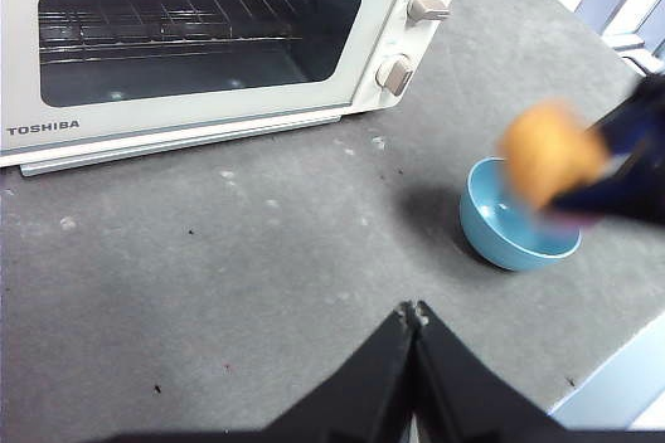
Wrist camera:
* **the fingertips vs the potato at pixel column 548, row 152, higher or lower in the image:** lower
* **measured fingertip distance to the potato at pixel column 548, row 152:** 24.6 centimeters
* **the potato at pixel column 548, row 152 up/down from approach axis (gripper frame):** 2.0 centimeters down
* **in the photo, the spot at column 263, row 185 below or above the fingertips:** above
